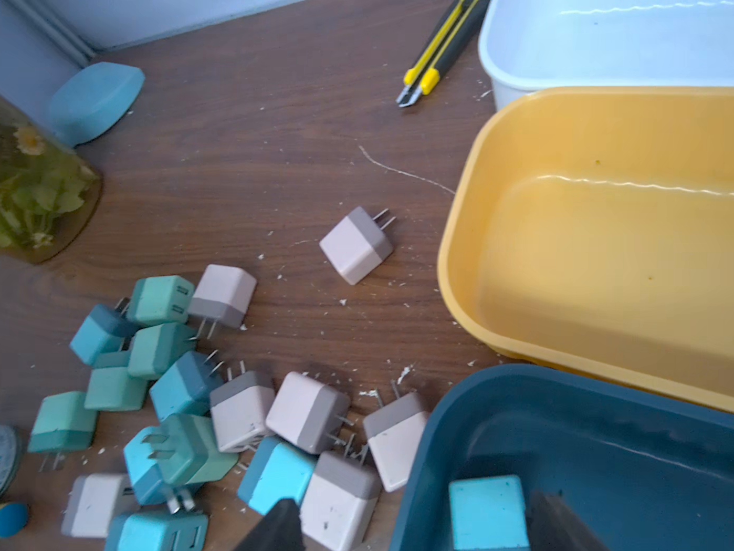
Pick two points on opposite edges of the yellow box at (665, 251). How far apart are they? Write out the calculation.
True span ≈ 16.5 cm
Edge pixels: (664, 394), (667, 87)
Span in pixels = √((667 - 664)² + (394 - 87)²) = 307 px
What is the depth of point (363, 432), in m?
0.264
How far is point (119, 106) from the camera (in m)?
0.532
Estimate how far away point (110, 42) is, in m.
0.602
